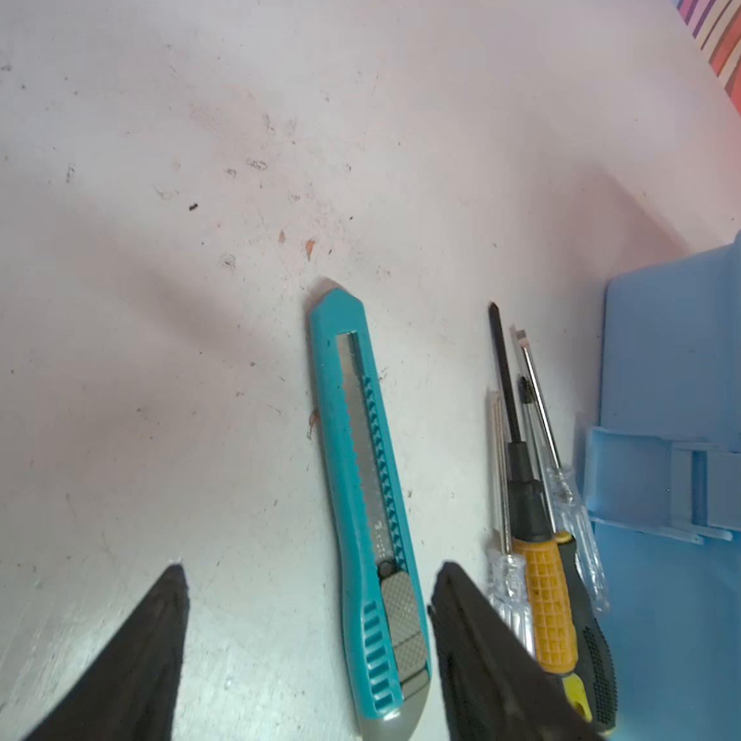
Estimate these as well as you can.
Operator: After a horizontal flip of the picture, which one should I tell a viewer is the leftmost, the screwdrivers seen at <546, 590> or the teal utility knife seen at <368, 496>?
Robot: The screwdrivers
Operator: True or false: from the camera, it is false that the screwdrivers seen at <546, 590> is right of the teal utility knife seen at <368, 496>?
Robot: False
